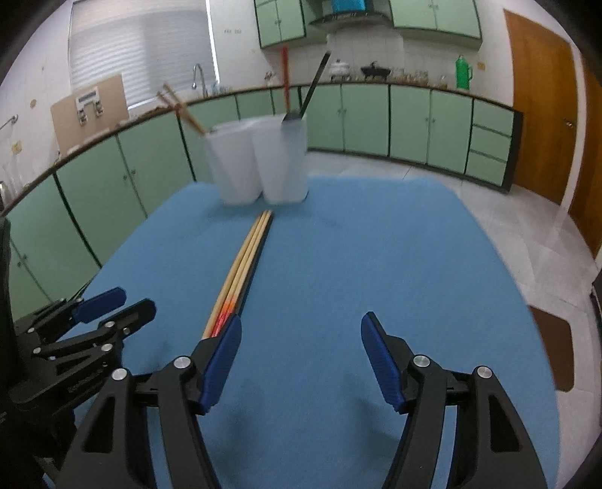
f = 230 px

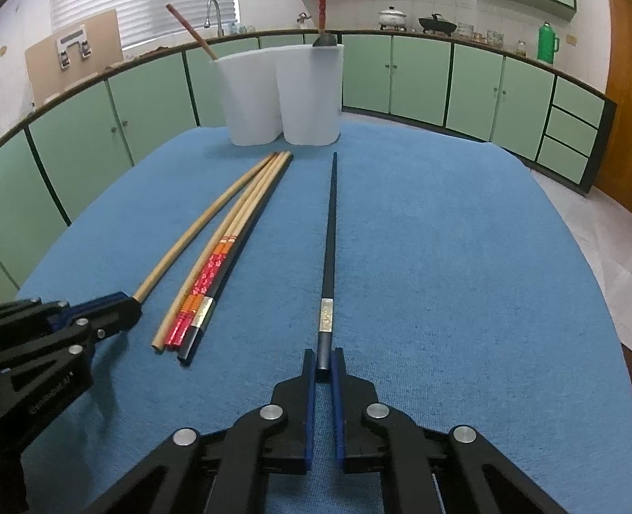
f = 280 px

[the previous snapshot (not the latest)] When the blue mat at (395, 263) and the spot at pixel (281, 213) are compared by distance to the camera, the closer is the blue mat at (395, 263).
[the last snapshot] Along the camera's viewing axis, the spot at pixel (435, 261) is 16.8 centimeters out.
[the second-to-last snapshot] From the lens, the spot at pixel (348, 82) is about 164.7 centimeters away.
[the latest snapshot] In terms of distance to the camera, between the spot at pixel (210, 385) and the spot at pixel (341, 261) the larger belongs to the spot at pixel (341, 261).
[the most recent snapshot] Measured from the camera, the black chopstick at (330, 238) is 18.2 centimeters away.
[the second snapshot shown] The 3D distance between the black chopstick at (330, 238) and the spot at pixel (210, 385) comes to 11.4 centimeters.
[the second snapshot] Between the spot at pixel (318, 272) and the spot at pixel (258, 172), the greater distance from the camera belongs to the spot at pixel (258, 172).
